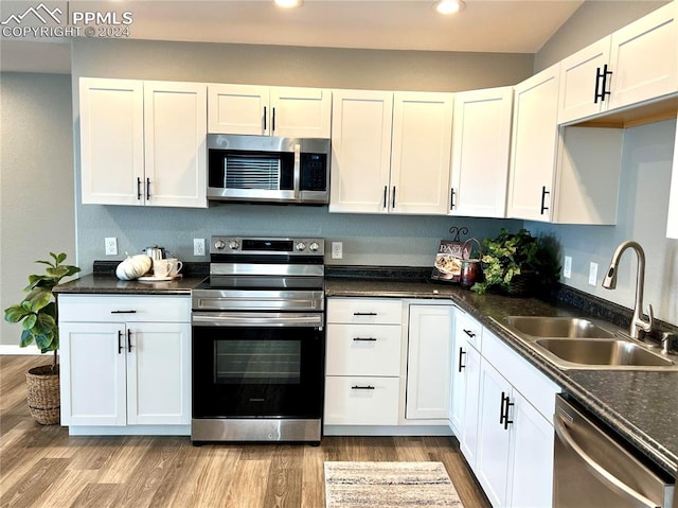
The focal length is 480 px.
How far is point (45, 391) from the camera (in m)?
3.025
